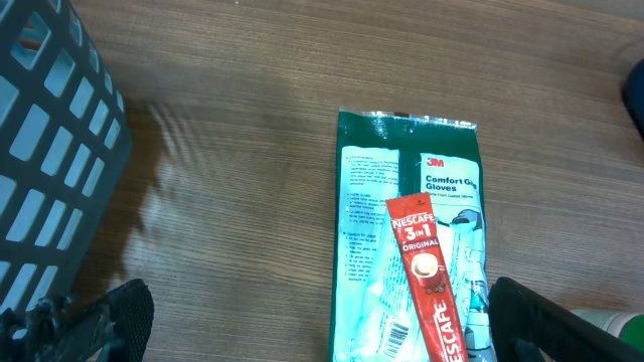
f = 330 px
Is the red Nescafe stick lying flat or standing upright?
It is lying flat on top of the green glove packaging.
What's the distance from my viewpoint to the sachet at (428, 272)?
221 millimeters
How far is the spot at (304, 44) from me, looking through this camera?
339 millimeters
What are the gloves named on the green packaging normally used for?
They are normally worn to protect the hands and improve grip while working.
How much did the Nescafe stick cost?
I can't tell its cost from the photo, as no price is visible.
